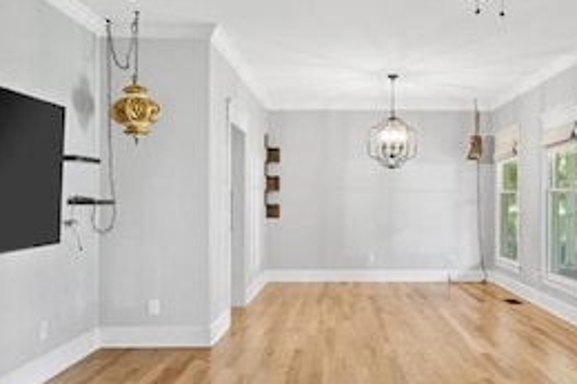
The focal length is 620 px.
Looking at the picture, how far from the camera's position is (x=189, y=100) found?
518cm

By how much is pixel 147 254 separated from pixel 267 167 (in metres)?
3.97

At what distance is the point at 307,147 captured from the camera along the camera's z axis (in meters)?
9.10

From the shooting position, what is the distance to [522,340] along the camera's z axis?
5.18 m

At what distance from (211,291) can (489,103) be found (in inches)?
211

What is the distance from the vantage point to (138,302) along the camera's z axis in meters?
5.22

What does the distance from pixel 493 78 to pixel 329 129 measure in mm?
2701

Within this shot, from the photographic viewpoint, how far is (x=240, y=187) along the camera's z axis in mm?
7200

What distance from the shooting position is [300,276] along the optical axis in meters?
9.09

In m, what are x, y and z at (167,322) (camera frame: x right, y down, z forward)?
(-0.96, 1.07, 5.21)

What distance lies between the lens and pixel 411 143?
8.64 m

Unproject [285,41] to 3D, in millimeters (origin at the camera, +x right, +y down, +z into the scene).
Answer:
(1, -1360, 5575)

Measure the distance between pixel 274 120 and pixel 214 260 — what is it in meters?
4.17

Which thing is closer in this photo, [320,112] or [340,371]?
[340,371]

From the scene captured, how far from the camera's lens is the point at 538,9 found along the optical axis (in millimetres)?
4482

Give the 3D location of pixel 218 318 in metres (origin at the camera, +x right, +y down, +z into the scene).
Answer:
(-0.58, 1.11, 5.54)

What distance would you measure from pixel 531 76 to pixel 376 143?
98.3 inches

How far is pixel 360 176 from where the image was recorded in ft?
29.7

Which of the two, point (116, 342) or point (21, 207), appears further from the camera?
point (116, 342)

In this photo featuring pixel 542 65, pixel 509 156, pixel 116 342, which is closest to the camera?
pixel 116 342

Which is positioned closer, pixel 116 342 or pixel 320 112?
pixel 116 342

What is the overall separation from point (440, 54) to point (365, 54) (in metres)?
0.75

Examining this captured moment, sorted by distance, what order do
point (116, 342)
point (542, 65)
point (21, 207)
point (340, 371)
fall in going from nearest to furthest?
point (21, 207), point (340, 371), point (116, 342), point (542, 65)
